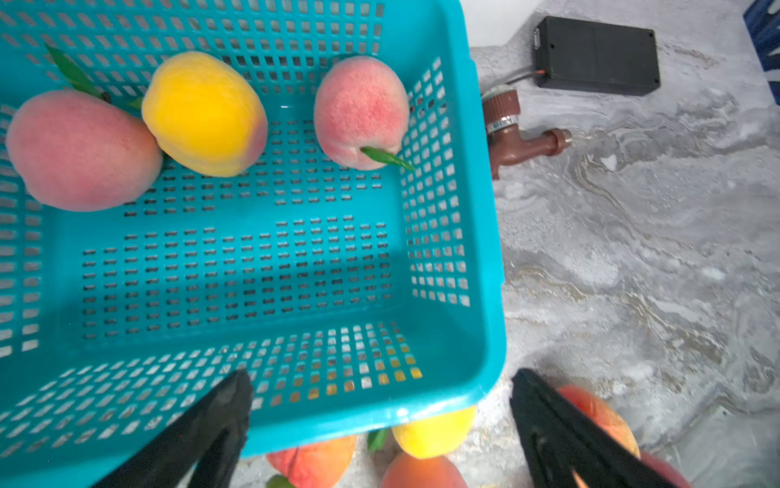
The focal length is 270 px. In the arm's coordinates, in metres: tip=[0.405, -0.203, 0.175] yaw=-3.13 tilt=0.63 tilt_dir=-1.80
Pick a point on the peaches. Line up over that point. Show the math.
Peaches: pixel (202, 114)
Spot straight below the gripper: (354, 315)
Offset right in the image ≈ -0.102 m
Offset up in the image ≈ 0.130 m
Image right, in the arm's axes = (cos(yaw), sin(yaw)) = (cos(-3.13), sin(-3.13)) = (-1.000, -0.012)
Image up, in the arm's axes = (-sin(yaw), cos(yaw)) = (0.012, -1.000)
Move = offset right * image right + offset up * image up = -0.102 * (-1.000, -0.012) + 0.130 * (0.012, -1.000) = (0.104, -0.129) m
Target = tip + move = (0.405, -0.203) + (0.104, -0.129) = (0.509, -0.332) m
Length of the move = sqrt(0.104^2 + (-0.129)^2) = 0.166 m
Lined up to begin with (within 0.02 m)? 0.166 >= 0.02, so no
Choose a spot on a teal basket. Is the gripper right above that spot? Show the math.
Teal basket: pixel (435, 236)
Spot straight below the gripper: (354, 315)
Offset right in the image ≈ 0.059 m
Offset up in the image ≈ 0.062 m
Image right, in the arm's axes = (cos(yaw), sin(yaw)) = (cos(-3.13), sin(-3.13)) = (-1.000, -0.012)
Image up, in the arm's axes = (-sin(yaw), cos(yaw)) = (0.012, -1.000)
Move = offset right * image right + offset up * image up = 0.059 * (-1.000, -0.012) + 0.062 * (0.012, -1.000) = (-0.058, -0.063) m
Target = tip + move = (0.405, -0.203) + (-0.058, -0.063) = (0.347, -0.266) m
Length of the move = sqrt((-0.058)^2 + (-0.063)^2) = 0.086 m
Lined up (within 0.02 m)? 0.086 >= 0.02, so no
